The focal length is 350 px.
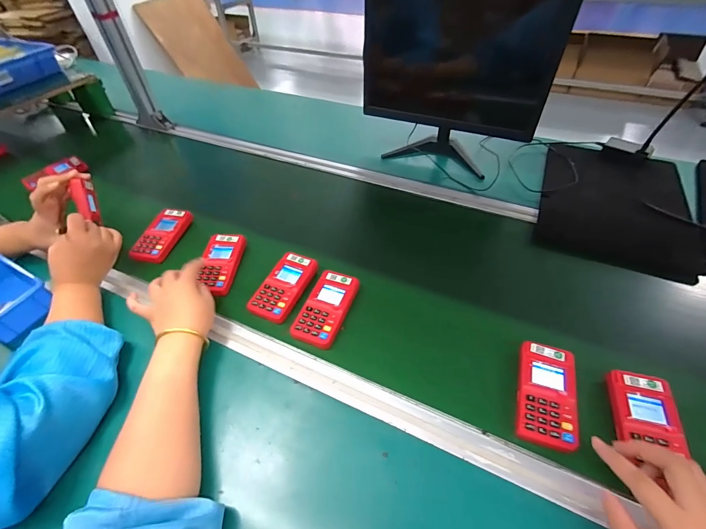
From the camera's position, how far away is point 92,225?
53.3 centimetres

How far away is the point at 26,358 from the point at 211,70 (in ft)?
7.680

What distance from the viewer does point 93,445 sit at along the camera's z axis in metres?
0.417

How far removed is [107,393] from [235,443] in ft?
0.574

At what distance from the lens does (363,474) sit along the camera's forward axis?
40.3 cm

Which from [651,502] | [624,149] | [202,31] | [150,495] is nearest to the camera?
[651,502]

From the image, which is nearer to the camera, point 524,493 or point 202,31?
point 524,493

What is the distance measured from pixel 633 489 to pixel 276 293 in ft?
1.507

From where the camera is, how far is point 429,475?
0.394m

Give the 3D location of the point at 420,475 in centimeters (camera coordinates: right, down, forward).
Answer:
(7.7, 24.0, 39.6)

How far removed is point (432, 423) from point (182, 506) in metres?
0.269

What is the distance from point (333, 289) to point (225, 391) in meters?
0.202

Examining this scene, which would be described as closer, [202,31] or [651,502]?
[651,502]

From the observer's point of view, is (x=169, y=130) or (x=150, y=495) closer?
(x=150, y=495)

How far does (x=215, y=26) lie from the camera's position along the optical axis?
85.00 inches

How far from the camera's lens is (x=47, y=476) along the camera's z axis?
0.373m

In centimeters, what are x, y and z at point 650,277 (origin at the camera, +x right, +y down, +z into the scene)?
(55.5, 2.4, 64.9)

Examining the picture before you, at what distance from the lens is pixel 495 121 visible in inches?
28.32

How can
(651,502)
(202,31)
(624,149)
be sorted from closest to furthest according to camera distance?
(651,502) < (624,149) < (202,31)

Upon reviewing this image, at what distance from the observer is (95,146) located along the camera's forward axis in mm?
954

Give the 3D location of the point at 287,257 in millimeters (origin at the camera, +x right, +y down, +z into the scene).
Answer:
(-108, -11, 576)

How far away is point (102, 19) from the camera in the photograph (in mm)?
755

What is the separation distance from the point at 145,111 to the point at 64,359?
0.728 m
